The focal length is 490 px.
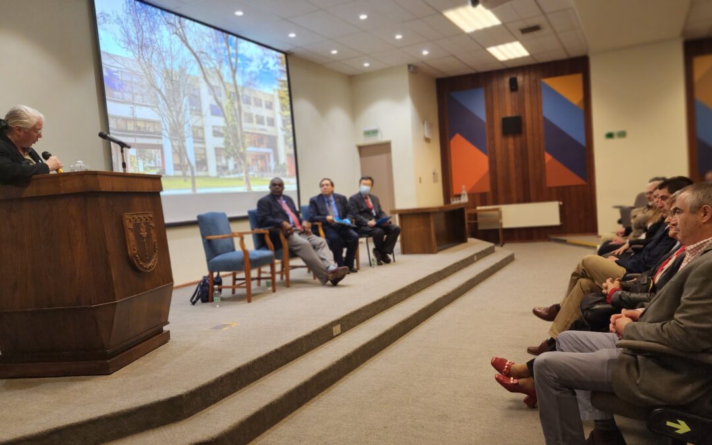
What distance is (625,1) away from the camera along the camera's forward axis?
6.34 meters

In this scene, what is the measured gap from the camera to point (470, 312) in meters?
4.43

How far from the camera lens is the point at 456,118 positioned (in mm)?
10477

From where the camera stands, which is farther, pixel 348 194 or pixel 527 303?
pixel 348 194

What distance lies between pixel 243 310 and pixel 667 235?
306 centimetres

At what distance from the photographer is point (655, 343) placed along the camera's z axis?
60.1 inches

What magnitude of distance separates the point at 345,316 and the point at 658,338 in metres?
2.29

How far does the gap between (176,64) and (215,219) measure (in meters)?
2.41

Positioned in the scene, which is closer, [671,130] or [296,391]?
[296,391]

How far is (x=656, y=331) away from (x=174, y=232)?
520 cm

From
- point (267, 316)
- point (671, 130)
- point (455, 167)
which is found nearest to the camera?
point (267, 316)

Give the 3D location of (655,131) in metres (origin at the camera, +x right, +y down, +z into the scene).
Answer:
(5.40, -1.64, 8.74)

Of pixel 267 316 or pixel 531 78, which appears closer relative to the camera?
pixel 267 316

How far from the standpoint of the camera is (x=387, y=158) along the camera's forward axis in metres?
9.61

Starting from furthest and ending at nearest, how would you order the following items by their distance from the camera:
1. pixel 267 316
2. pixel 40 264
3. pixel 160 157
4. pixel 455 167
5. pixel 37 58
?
pixel 455 167 > pixel 160 157 > pixel 37 58 > pixel 267 316 > pixel 40 264

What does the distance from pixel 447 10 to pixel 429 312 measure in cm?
436

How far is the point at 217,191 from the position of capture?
20.8ft

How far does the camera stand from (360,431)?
2.26 m

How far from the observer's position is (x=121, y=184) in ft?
8.83

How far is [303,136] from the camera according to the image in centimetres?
821

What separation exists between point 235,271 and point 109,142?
77.5 inches

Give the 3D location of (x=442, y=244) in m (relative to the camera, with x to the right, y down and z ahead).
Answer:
(1.38, 0.36, 7.80)

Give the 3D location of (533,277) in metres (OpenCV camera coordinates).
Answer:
(2.17, 0.67, 5.94)
